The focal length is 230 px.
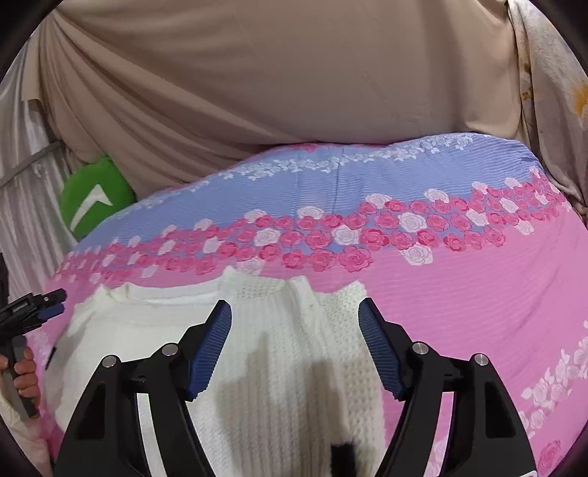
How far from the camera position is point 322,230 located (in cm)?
29.8

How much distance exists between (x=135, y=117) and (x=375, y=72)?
0.627 m

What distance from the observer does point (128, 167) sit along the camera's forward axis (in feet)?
1.886

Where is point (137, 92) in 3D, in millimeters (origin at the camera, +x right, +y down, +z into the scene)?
(-420, -408, 386)

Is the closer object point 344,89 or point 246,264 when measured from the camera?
point 246,264

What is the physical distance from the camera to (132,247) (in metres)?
0.401

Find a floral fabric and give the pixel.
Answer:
(551, 84)

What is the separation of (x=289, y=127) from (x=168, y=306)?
440mm

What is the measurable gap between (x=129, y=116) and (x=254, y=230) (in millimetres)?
550

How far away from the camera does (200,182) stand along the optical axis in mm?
482

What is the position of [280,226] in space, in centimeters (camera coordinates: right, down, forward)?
(-2.2, -2.8, 32.7)

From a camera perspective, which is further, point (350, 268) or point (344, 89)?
point (344, 89)

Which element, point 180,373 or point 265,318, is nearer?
point 180,373

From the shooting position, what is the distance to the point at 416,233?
0.823ft

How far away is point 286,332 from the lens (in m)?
0.170

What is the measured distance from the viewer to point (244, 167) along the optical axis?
1.532 feet

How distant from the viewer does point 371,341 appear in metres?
0.094

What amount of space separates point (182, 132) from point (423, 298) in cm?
65.0
